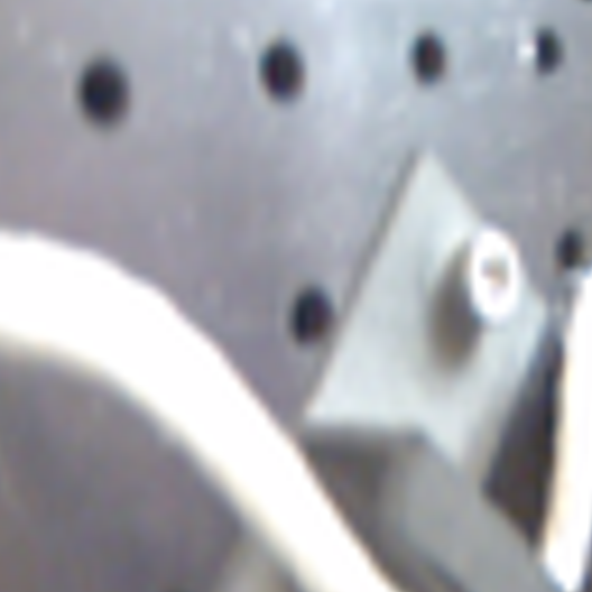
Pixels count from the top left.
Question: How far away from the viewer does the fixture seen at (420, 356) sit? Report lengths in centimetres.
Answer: That's 13.0 cm.

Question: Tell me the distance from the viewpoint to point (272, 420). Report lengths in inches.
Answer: Maybe 4.8 in.

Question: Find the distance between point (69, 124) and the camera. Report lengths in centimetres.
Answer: 11.0 cm or so.

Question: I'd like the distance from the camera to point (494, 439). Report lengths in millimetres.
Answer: Roughly 136 mm from the viewpoint.

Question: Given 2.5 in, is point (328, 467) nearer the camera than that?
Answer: No.

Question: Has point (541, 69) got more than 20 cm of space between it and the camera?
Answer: No.

